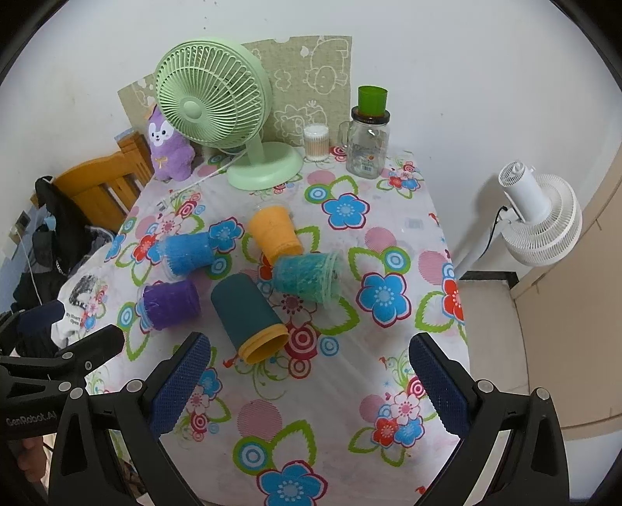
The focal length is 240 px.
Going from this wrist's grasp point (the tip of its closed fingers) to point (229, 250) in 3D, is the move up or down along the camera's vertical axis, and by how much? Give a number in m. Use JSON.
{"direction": "up", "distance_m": 0.063}

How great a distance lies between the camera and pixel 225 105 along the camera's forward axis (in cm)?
26.8

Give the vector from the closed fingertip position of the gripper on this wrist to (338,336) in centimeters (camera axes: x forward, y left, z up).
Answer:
(17.6, -3.7, -5.6)

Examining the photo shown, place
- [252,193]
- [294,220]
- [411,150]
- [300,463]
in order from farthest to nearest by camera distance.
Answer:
[411,150], [252,193], [294,220], [300,463]

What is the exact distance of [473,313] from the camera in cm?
102.7

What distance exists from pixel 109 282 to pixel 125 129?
0.46 meters

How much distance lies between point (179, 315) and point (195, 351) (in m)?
0.24

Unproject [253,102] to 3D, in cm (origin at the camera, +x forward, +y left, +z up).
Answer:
(27.9, 8.0, 23.6)

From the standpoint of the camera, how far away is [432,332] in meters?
0.29

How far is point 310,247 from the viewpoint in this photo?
384mm

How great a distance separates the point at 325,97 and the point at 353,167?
0.607 feet

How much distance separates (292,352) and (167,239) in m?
0.25

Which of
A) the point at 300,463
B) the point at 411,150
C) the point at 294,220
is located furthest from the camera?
the point at 411,150

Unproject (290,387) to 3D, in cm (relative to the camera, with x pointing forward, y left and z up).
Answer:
(27.4, 2.4, -15.3)

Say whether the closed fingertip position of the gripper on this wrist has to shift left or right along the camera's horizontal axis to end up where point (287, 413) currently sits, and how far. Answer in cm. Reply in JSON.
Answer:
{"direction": "left", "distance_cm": 2.8}

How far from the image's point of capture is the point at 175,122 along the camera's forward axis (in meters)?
0.31

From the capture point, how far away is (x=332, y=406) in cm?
25.8

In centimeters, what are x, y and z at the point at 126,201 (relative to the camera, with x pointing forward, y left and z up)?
(66.9, 67.5, 23.8)

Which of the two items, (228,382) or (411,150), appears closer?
(228,382)

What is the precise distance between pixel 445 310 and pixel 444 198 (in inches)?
19.86

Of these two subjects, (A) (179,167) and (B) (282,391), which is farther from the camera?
(A) (179,167)

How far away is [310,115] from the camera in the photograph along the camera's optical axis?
485 millimetres

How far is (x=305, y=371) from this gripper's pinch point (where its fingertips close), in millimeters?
182

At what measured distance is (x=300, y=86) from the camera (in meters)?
0.42

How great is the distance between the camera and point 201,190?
490 mm

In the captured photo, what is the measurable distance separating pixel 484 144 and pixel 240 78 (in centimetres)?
62.8
